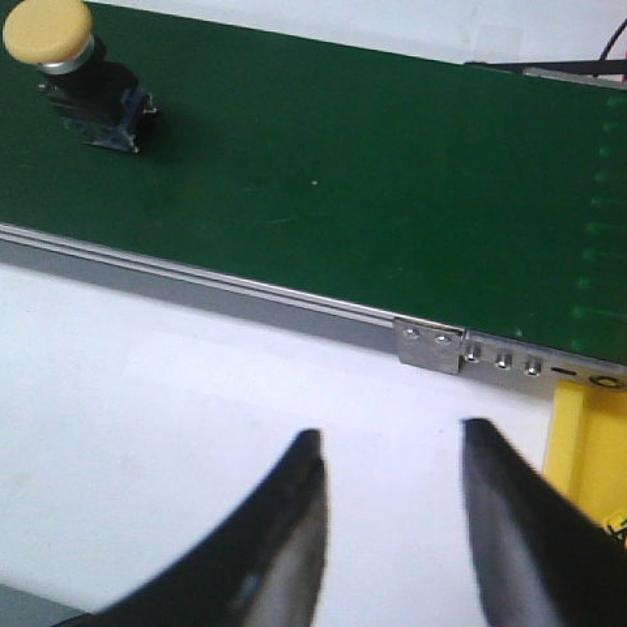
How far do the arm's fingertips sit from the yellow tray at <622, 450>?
257 mm
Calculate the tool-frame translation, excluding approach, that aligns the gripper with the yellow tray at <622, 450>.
right 118 mm and down 122 mm
